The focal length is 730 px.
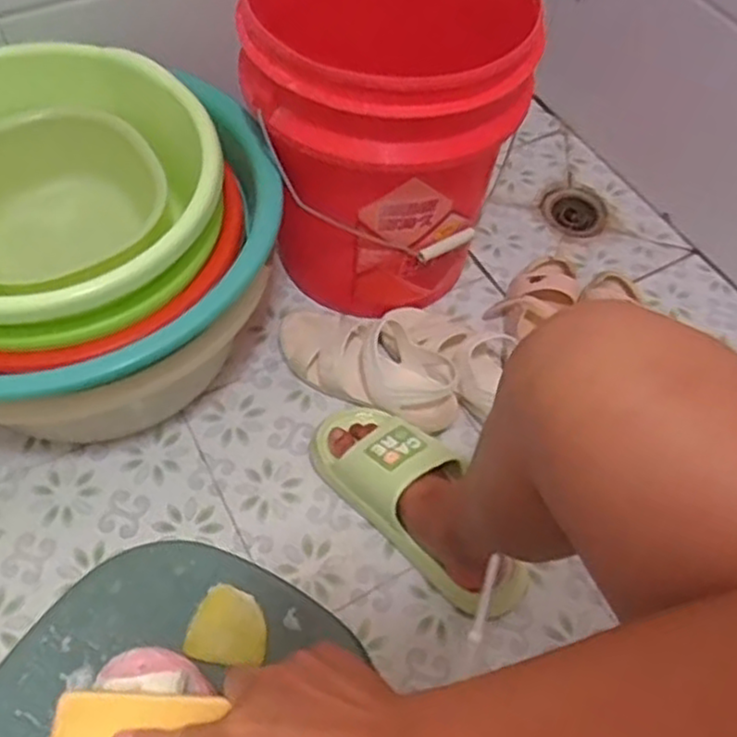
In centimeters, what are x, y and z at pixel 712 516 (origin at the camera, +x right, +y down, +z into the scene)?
(15.7, 6.7, 33.4)

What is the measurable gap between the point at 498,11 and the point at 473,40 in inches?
1.79

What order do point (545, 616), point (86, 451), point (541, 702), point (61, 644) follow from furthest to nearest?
point (86, 451)
point (545, 616)
point (61, 644)
point (541, 702)

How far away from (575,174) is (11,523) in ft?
3.181

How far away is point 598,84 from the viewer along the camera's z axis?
1.216 metres

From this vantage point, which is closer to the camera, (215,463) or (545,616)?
(545,616)

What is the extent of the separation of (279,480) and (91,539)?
20.9 centimetres

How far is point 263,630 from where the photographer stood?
48.2cm

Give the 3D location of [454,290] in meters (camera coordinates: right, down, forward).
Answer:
(0.122, -0.111, 1.031)

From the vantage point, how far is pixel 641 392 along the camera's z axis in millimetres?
341

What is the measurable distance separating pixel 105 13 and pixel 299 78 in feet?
1.501

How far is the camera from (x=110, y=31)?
989 millimetres

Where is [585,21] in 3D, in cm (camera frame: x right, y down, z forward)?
(35.3, -56.4, 115.6)

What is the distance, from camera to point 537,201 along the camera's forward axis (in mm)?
1167

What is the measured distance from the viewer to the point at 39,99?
828mm

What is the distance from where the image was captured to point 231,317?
772 mm

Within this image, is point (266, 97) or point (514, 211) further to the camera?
point (514, 211)

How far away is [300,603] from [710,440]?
295 millimetres

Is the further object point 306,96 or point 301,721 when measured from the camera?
point 306,96

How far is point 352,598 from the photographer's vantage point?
0.782 m

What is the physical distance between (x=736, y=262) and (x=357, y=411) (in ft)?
2.167

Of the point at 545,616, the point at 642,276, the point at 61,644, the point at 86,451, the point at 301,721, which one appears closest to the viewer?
the point at 301,721

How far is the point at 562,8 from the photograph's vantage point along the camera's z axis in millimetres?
1184
